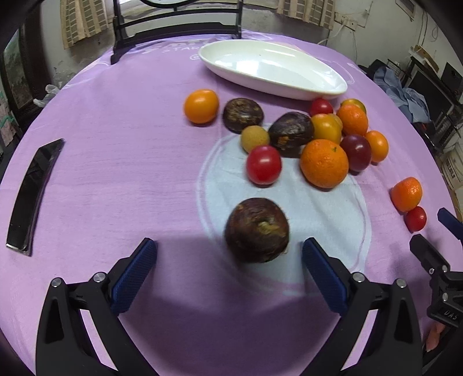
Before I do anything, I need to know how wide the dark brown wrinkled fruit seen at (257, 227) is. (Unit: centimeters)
3.9cm
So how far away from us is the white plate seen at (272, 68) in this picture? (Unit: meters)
0.259m
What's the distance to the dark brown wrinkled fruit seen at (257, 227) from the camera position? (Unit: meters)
0.101m
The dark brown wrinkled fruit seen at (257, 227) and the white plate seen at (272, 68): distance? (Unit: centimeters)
29.5cm
